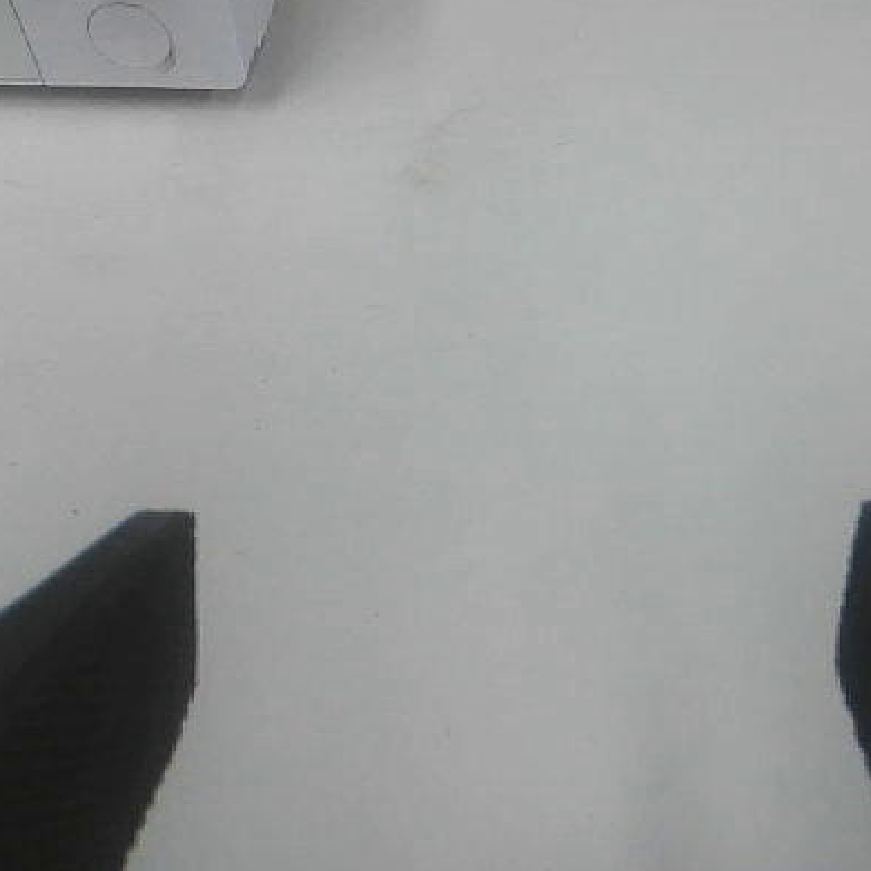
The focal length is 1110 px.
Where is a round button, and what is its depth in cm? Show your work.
Pixel: (128, 34)
Opposite edges: (89, 32), (171, 39)
Span in the image = sqrt((171 - 89)**2 + (39 - 32)**2) = 82 px
Real span ~ 3.5 cm
Distance = focal length * real span / span in the image = 1110 * 3.5 / 82 = 47.4 cm
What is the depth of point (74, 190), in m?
0.49
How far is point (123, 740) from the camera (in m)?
0.10
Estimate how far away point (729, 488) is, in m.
0.40
